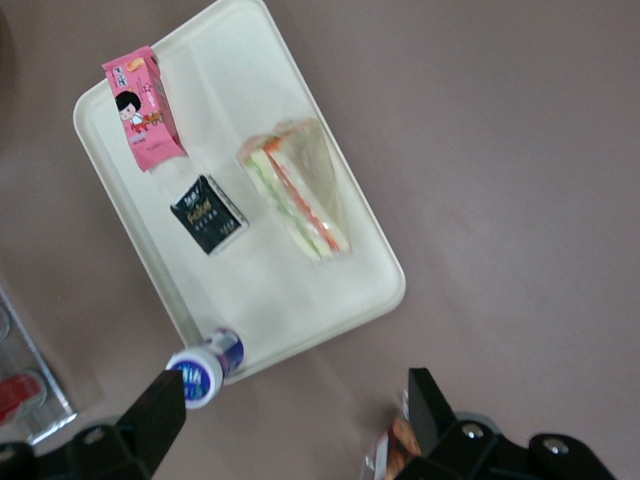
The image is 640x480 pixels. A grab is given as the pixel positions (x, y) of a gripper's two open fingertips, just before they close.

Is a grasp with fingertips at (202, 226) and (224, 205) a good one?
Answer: No

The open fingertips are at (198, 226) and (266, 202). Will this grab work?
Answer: No

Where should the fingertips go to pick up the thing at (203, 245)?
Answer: [[184, 238], [241, 190]]

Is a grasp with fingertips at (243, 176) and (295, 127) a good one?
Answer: Yes

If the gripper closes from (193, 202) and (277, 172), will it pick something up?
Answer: No

